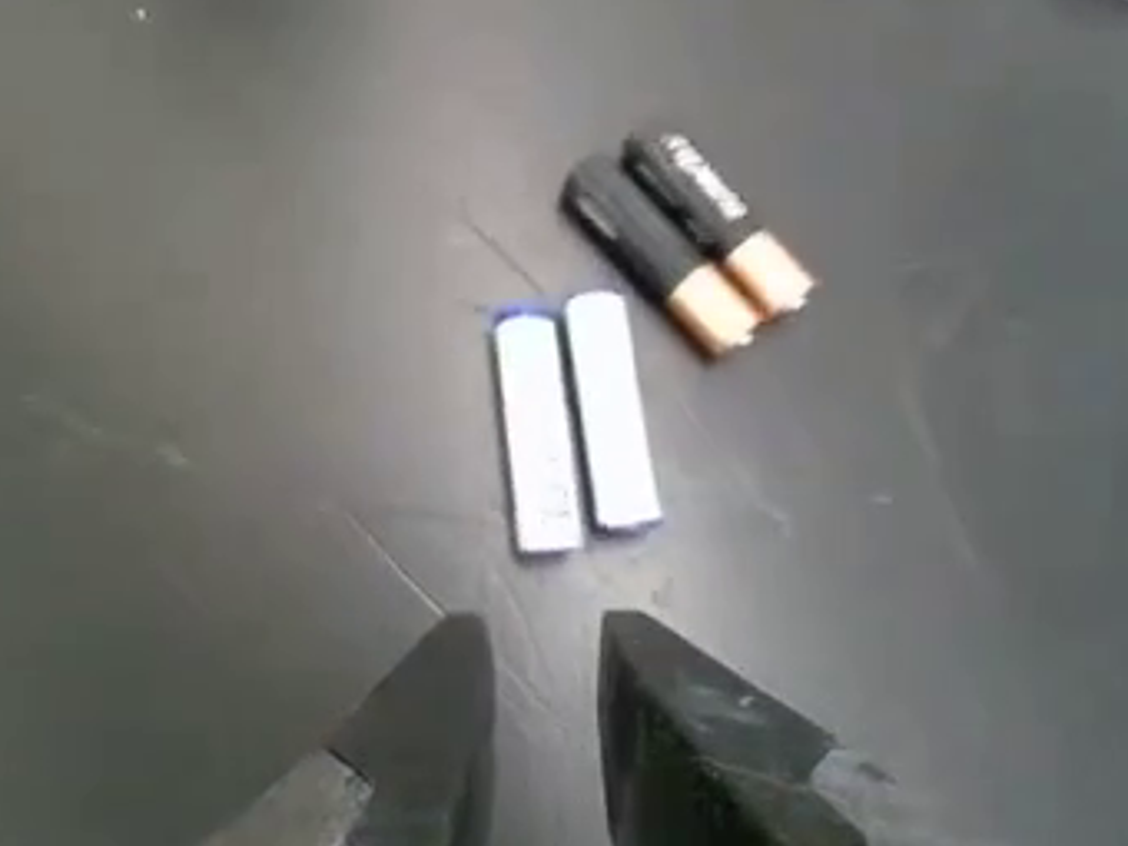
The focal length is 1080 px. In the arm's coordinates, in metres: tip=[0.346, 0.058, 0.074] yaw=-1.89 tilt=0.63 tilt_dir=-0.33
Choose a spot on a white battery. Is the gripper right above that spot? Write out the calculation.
White battery: pixel (602, 343)
Going straight down, the gripper lands at: (493, 708)
Error right in the image ≈ 0.020 m
Error up in the image ≈ 0.064 m
Image right, in the arm's axes = (cos(yaw), sin(yaw)) = (cos(-1.89), sin(-1.89)) = (-0.314, -0.949)
Image up, in the arm's axes = (-sin(yaw), cos(yaw)) = (0.949, -0.314)
Move = error right · image right + error up · image up = 0.020 · (-0.314, -0.949) + 0.064 · (0.949, -0.314) = (0.054, -0.039) m
Goal = tip + move = (0.346, 0.058) + (0.054, -0.039) = (0.400, 0.019) m
Distance to move = √(0.054² + (-0.039)²) = 0.067 m
Lined up (within 0.02 m)? 0.067 ≥ 0.02, so no
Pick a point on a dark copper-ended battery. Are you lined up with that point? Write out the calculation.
Dark copper-ended battery: pixel (608, 207)
Going straight down, the gripper lands at: (493, 708)
Error right in the image ≈ 0.021 m
Error up in the image ≈ 0.091 m
Image right, in the arm's axes = (cos(yaw), sin(yaw)) = (cos(-1.89), sin(-1.89)) = (-0.314, -0.949)
Image up, in the arm's axes = (-sin(yaw), cos(yaw)) = (0.949, -0.314)
Move = error right · image right + error up · image up = 0.021 · (-0.314, -0.949) + 0.091 · (0.949, -0.314) = (0.080, -0.049) m
Goal = tip + move = (0.346, 0.058) + (0.080, -0.049) = (0.426, 0.009) m
Distance to move = √(0.080² + (-0.049)²) = 0.094 m
Lined up (within 0.02 m)? 0.094 ≥ 0.02, so no
